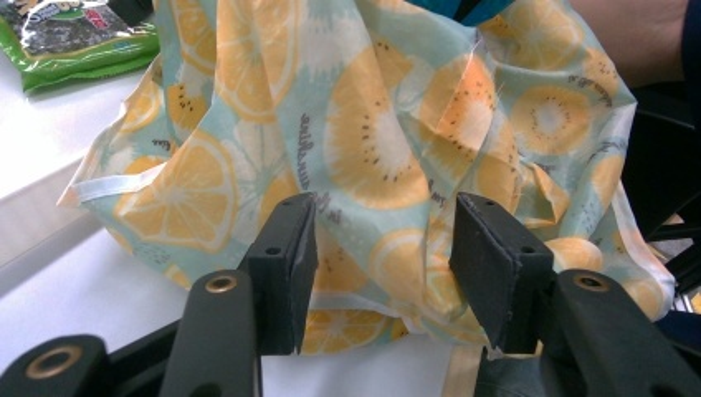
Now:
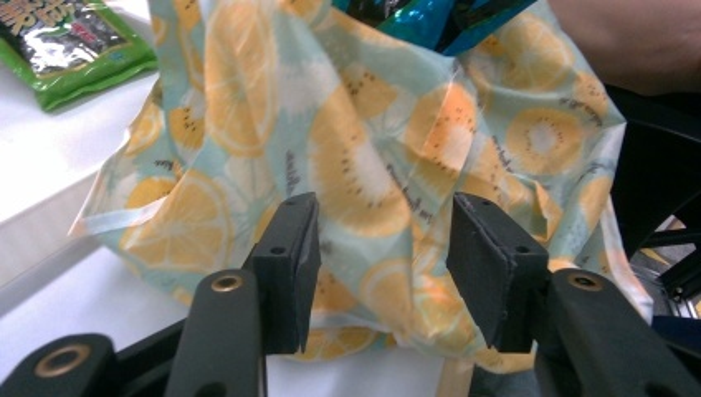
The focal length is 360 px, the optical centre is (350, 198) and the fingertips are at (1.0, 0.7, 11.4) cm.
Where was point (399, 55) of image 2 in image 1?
[417, 22]
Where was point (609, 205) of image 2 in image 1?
[620, 186]
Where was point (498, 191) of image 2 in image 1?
[515, 172]
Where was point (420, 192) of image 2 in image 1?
[433, 173]
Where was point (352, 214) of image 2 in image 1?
[366, 185]
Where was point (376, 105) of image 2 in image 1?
[390, 76]
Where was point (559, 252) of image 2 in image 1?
[573, 231]
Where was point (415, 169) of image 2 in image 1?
[429, 148]
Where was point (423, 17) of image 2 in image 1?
out of view
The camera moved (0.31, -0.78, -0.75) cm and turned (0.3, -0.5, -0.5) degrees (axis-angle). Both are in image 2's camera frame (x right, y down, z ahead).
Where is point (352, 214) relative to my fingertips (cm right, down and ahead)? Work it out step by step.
Same point in image 1: (366, 185)
Lens distortion: small
With the camera's turn undone = (366, 185) rotated by (-0.3, 0.5, 0.5) degrees = (369, 187)
Disparity in y = 187 - 214 = -27 px
Pixels from centre = 187 - 198 = -11 px
Depth = (focal length * move down - pixels from centre * move ahead) / disparity = (360 * (-0.78) - (-11) * (-0.75)) / (-27) = (-280.8 - 8.25) / (-27) = -289.05 / (-27) = 10.7 cm
Right of the camera = (x - centre x) * depth / focal length = (352 - 350) * 10.7 / 360 = 0.1 cm
Down from the camera = (y - centre y) * depth / focal length = (214 - 198) * 10.7 / 360 = 0.5 cm
Offset = (right, down, depth) - fingertips = (0.1, 0.5, 10.7) - (1.0, 0.7, 11.4) = (-0.9, -0.2, -0.7) cm
If I closed now, would that point be between the fingertips? yes
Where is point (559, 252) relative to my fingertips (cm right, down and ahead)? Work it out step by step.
Same point in image 1: (573, 231)
Lens distortion: small
With the camera's turn undone = (573, 231) rotated by (-0.3, 0.5, 0.5) degrees = (577, 235)
Disparity in x = 577 - 559 = 18 px
Pixels from centre = 577 - 350 = 227 px
Depth = (focal length * move right - pixels from centre * move ahead) / disparity = (360 * 0.31 - 227 * (-0.75)) / 18 = (111.6 - (-170.25)) / 18 = 281.85 / 18 = 15.7 cm
Right of the camera = (x - centre x) * depth / focal length = (559 - 350) * 15.7 / 360 = 9.1 cm
Down from the camera = (y - centre y) * depth / focal length = (252 - 198) * 15.7 / 360 = 2.4 cm
Offset = (right, down, depth) - fingertips = (9.1, 2.4, 15.7) - (1.0, 0.7, 11.4) = (8.1, 1.7, 4.3) cm
If I closed now, would that point be between the fingertips? no
